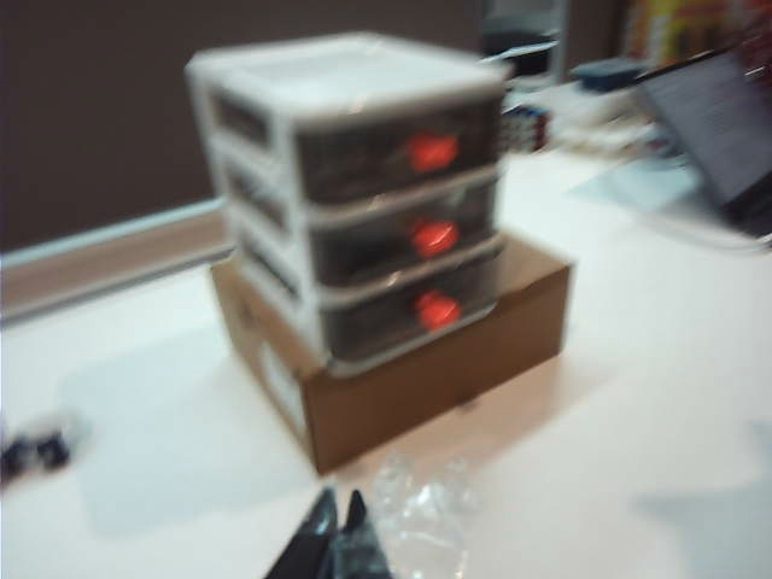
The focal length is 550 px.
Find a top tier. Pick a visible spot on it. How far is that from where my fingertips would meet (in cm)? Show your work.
Where the fingertips would meet: pixel (342, 510), depth ≈ 9.5 cm
Top tier: pixel (339, 79), depth ≈ 27.6 cm
Forward = object depth − fingertip depth = 27.6 − 9.5 = 18.1 cm
Right of the fingertips ≈ -1.9 cm
Down from the fingertips ≈ -14.4 cm
Total distance = √(forward² + right² + down²) = √(18.1² + (-1.9)² + (-14.4)²) = 23.2 cm
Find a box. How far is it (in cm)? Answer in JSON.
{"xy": [339, 416], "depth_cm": 34.4}
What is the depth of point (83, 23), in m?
0.536
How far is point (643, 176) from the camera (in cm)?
77.5
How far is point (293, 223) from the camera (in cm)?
28.2
